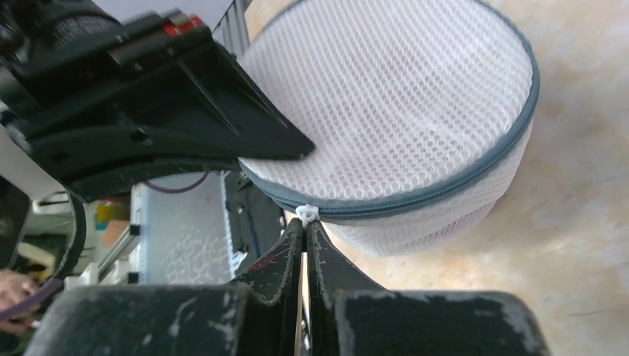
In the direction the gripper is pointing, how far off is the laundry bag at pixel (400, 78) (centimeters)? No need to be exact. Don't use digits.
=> Six centimetres
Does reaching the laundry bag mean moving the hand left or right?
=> Right
